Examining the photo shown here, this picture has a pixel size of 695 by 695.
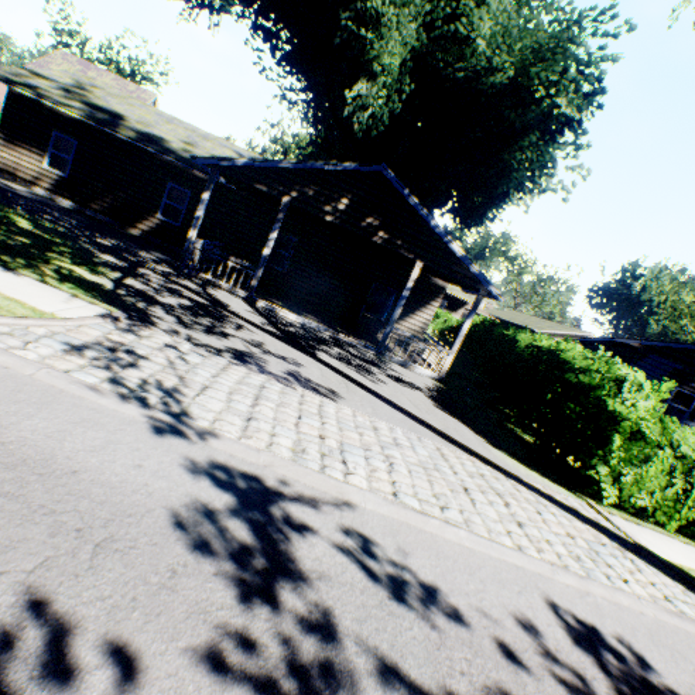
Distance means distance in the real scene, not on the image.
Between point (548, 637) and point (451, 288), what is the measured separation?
5027cm

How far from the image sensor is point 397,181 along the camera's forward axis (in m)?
14.7

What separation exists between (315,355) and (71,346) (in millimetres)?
6740

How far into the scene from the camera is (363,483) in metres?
5.73

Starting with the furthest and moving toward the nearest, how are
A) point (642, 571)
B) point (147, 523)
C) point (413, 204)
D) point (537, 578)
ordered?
point (413, 204), point (642, 571), point (537, 578), point (147, 523)

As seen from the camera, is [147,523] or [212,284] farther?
[212,284]

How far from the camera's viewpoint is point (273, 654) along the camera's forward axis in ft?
9.32

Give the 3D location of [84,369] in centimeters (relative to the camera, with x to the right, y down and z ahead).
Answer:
(-324, 28, 549)

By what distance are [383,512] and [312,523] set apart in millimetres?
1147

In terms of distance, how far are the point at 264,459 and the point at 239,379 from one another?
8.35ft

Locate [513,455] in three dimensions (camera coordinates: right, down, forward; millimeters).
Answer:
(3944, 2599, 10760)

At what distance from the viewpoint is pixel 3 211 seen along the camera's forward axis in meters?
12.7

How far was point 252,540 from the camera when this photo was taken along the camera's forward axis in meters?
3.81

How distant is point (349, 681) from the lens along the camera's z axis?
290 cm

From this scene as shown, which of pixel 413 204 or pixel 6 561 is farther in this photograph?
pixel 413 204

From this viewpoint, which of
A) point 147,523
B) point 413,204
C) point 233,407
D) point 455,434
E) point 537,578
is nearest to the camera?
point 147,523

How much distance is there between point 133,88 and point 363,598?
6143 centimetres

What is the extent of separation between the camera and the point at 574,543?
22.5 ft

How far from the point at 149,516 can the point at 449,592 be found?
9.44 ft

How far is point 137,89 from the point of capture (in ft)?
168

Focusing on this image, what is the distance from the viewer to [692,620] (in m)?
6.03

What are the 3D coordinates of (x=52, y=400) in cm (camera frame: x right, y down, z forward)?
(-302, 55, 456)
